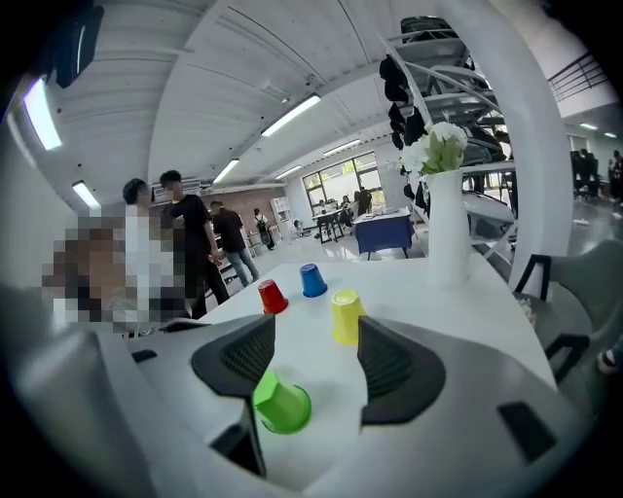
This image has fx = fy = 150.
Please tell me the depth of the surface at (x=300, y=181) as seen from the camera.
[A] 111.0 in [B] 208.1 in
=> [B]
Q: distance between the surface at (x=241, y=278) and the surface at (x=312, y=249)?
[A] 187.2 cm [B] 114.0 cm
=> [A]
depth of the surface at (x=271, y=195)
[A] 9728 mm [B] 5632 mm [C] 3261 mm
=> [B]
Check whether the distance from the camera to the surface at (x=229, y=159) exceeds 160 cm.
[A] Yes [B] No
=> [A]
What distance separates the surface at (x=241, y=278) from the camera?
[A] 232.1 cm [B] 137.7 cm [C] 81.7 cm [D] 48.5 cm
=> [A]
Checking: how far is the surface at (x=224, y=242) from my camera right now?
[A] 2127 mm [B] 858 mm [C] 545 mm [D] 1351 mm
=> [A]
